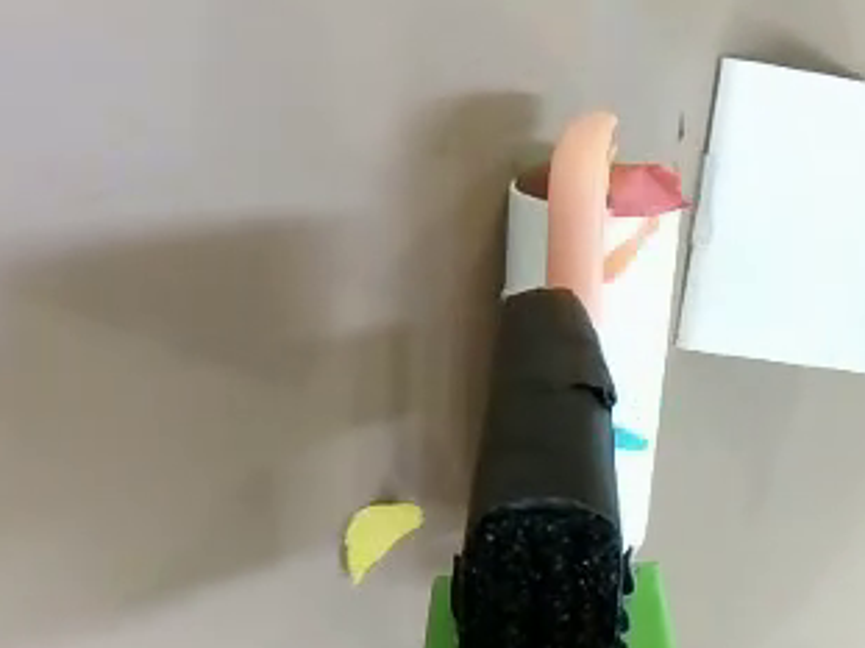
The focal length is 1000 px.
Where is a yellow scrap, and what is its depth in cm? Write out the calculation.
Position in the image: (379, 543)
Endpoints: (342, 561), (407, 500)
Size in the image = √((407 − 342)² + (561 − 500)²) = 89 px
Physical size ≈ 2.4 cm
Depth = focal length × physical size ÷ size in the image = 1000 × 2.4 ÷ 89 = 27.0 cm
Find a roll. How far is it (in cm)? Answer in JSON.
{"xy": [641, 329], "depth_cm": 31.9}
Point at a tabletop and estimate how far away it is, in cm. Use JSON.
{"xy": [34, 82], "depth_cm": 15.6}
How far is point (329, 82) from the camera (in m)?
0.204
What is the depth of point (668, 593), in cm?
41.2
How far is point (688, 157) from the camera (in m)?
0.318
